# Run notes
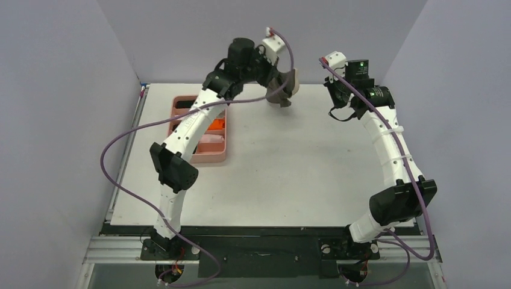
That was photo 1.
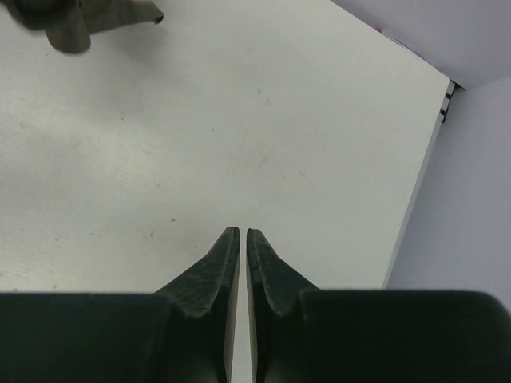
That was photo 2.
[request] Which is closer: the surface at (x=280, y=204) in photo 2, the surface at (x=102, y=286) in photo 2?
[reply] The surface at (x=102, y=286) in photo 2.
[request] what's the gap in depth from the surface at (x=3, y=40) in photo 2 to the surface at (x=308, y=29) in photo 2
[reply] Around 110 millimetres.
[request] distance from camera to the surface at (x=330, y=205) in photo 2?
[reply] Around 480 millimetres.
